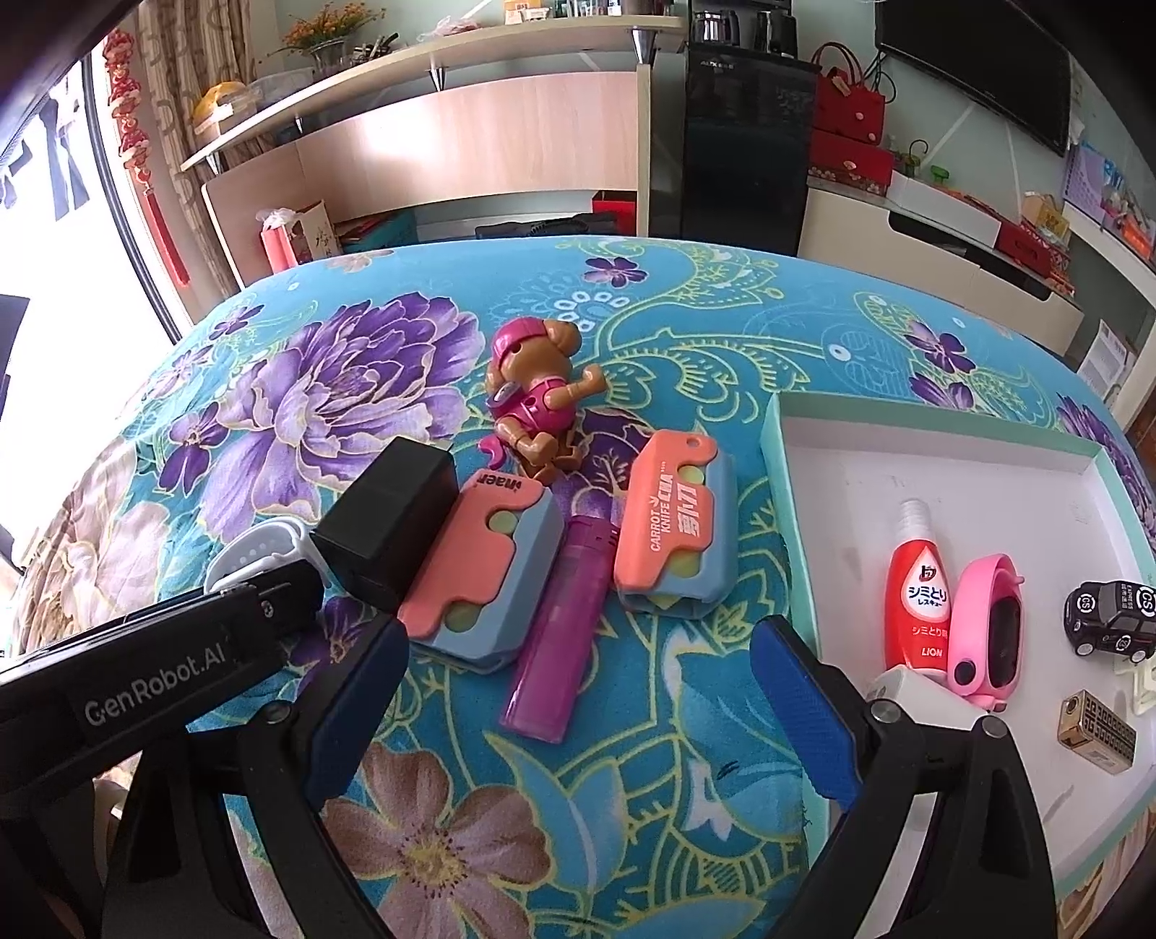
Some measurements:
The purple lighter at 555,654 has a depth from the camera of 5 inches.
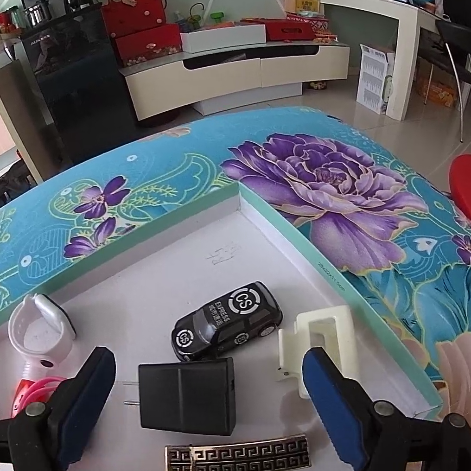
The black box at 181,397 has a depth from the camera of 6 inches.
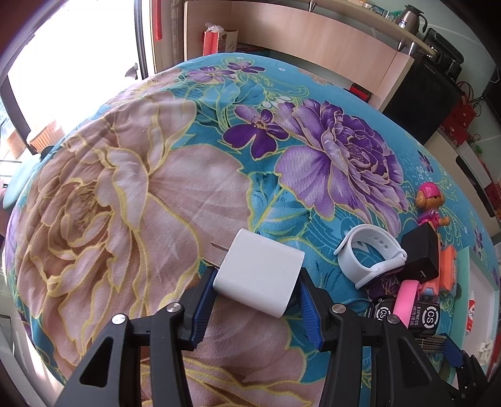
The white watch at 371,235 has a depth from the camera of 5 inches.
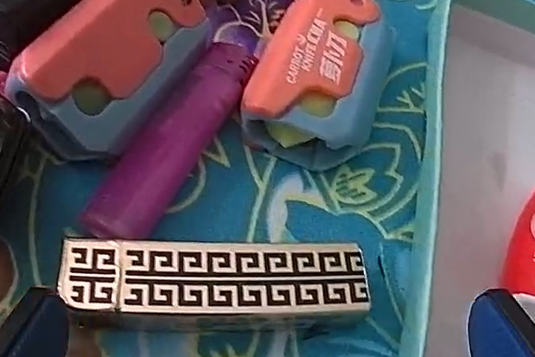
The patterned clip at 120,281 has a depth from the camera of 5 inches.
